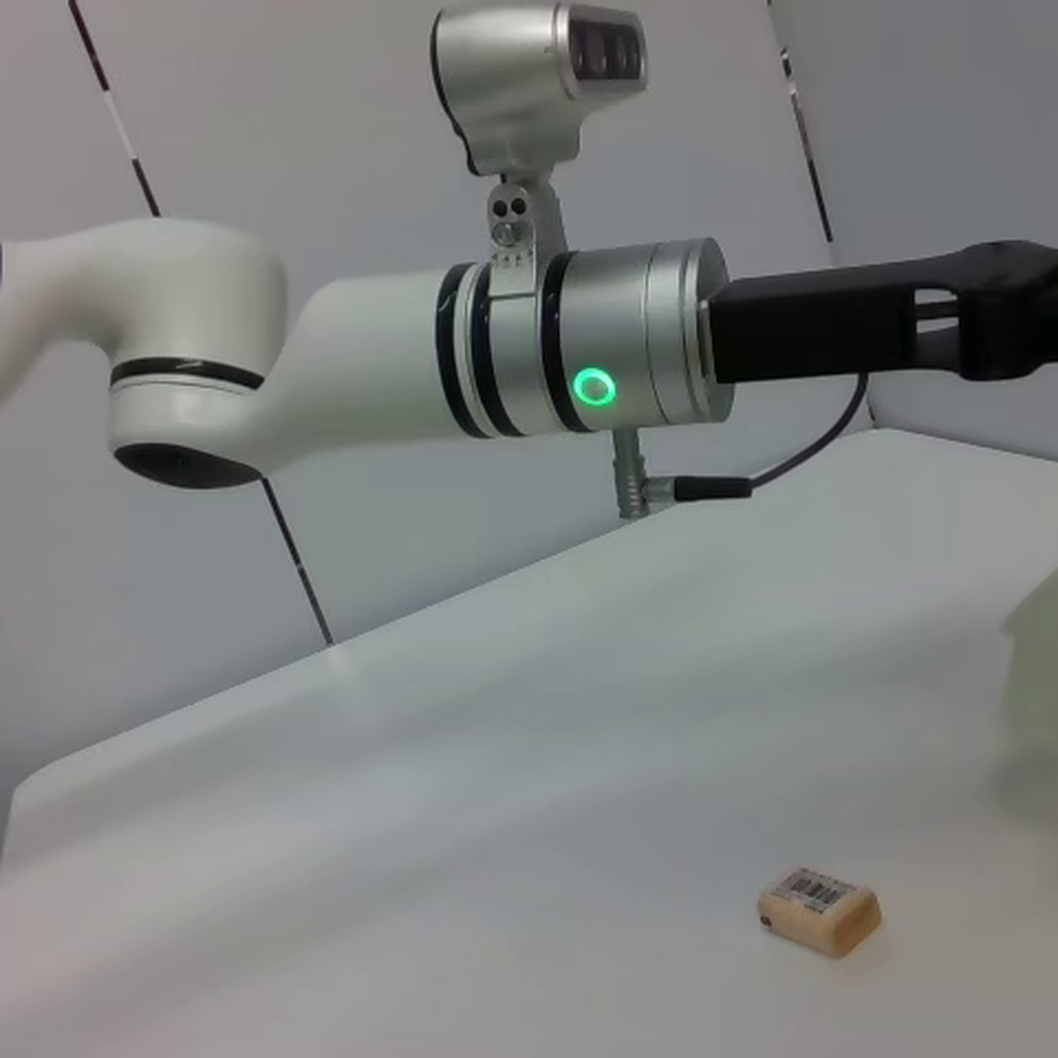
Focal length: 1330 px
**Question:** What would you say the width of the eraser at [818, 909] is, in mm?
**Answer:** 23 mm

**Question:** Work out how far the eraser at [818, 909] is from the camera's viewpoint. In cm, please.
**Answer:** 41.1 cm

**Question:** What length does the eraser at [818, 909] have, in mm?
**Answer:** 36 mm

